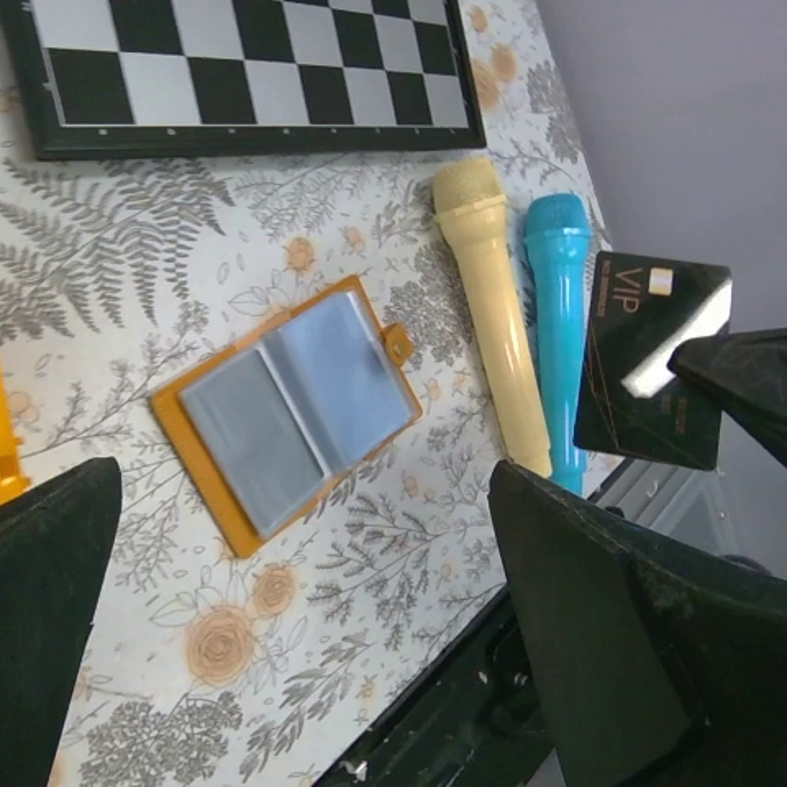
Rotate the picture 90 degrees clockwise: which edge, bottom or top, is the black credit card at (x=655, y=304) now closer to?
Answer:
bottom
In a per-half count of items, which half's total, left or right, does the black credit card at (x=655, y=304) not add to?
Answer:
left
